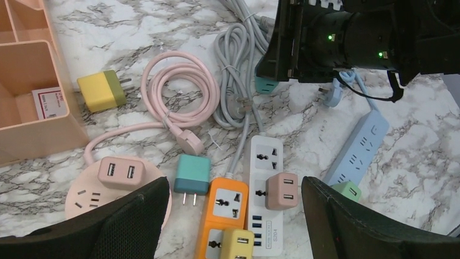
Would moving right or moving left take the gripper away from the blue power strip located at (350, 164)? Left
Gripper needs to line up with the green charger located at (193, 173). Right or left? Left
